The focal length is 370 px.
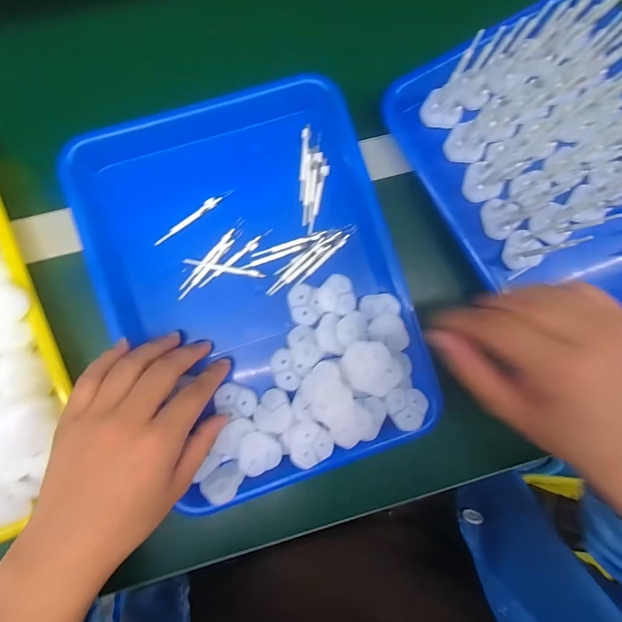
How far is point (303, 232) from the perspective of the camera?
1.132 ft

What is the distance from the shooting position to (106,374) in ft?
0.89

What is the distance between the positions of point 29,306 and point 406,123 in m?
0.37

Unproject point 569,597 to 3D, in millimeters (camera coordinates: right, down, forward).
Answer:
(188, 209, 272)

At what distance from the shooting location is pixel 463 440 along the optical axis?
0.41 meters

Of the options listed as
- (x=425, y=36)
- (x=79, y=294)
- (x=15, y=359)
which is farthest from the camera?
(x=425, y=36)

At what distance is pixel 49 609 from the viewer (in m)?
0.21

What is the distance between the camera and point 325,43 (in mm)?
730

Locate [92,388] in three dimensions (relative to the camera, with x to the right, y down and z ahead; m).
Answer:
(-0.155, 0.055, 0.264)

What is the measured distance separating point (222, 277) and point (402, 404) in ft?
0.64

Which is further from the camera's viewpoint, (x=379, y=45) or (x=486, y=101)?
(x=379, y=45)

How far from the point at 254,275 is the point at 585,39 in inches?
14.60

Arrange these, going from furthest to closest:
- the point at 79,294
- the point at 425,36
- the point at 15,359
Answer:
1. the point at 425,36
2. the point at 79,294
3. the point at 15,359

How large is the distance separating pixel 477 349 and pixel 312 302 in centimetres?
14.7

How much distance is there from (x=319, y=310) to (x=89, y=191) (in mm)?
219

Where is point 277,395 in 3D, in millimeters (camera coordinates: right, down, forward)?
(-29, 73, 325)

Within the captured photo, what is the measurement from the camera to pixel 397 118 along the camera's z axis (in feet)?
1.13

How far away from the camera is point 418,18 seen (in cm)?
66.9

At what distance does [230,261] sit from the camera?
33.7cm

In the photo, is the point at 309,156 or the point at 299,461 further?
the point at 309,156

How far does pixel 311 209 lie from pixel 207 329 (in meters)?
0.15

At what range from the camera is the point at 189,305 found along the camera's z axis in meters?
0.34

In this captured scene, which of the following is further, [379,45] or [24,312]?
[379,45]
